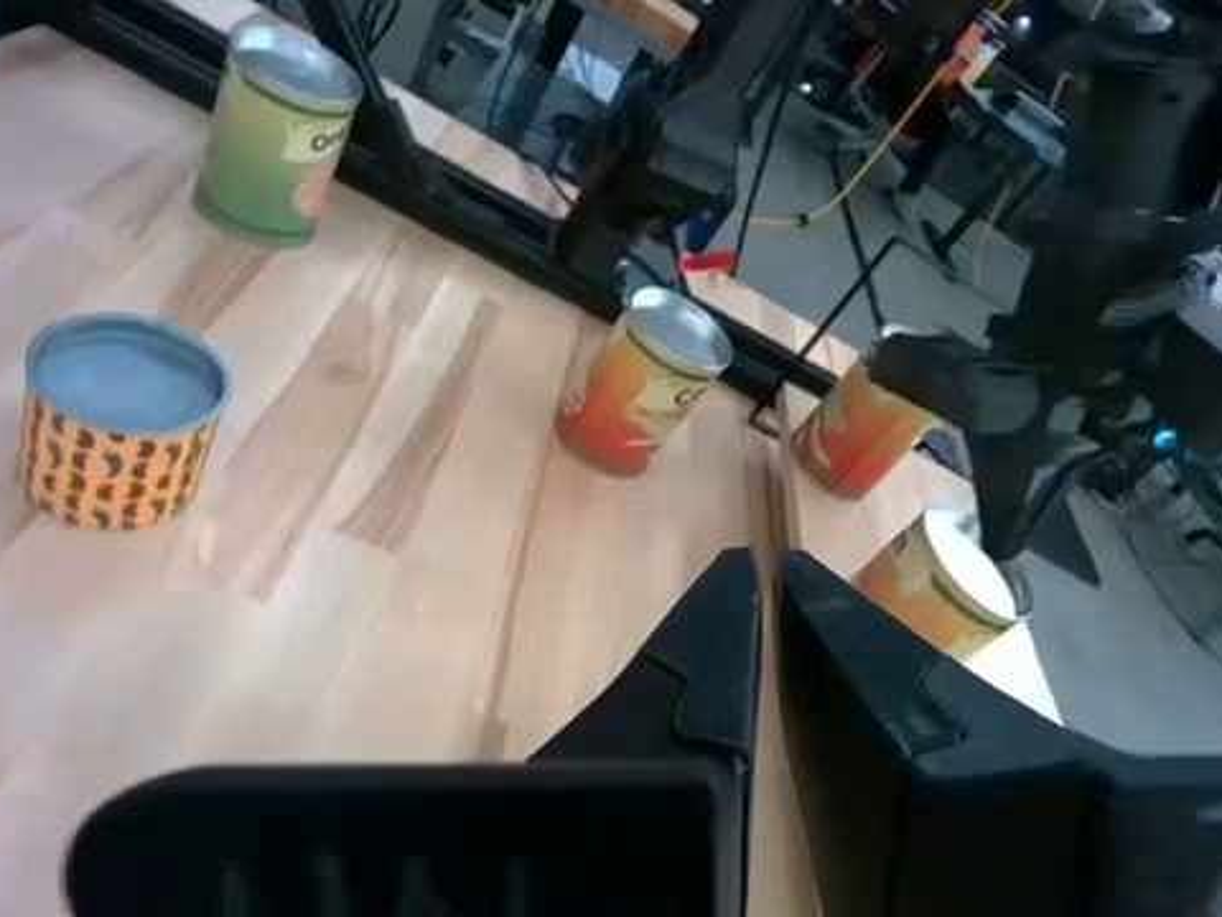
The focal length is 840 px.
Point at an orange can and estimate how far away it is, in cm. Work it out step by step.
Location: (864, 429)
Edge pixels: (826, 397), (893, 464)
Span in the image = √((893 - 826)² + (464 - 397)²) = 95 px
Physical span ≈ 6.1 cm
Depth = focal length · physical span / span in the image = 840 · 6.1 / 95 = 53.9 cm
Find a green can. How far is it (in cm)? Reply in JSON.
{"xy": [291, 90], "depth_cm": 42.3}
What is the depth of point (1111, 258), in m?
0.309
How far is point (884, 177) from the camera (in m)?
4.410
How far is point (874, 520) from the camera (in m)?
0.560
